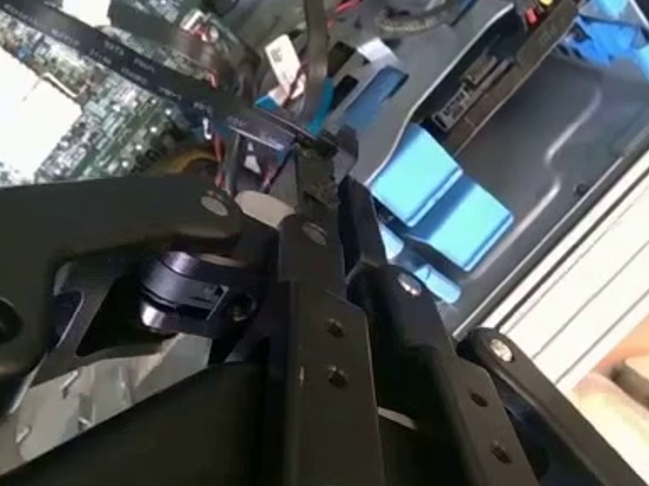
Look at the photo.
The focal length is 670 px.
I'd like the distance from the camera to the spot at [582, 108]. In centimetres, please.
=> Approx. 26.7 centimetres
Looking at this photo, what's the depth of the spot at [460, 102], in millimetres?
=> Approx. 215 millimetres
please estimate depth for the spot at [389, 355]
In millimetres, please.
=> Approx. 110 millimetres
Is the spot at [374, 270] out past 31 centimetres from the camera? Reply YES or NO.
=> NO
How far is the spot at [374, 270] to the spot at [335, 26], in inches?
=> Approx. 6.2 inches
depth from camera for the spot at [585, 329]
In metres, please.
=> Approx. 0.509 metres
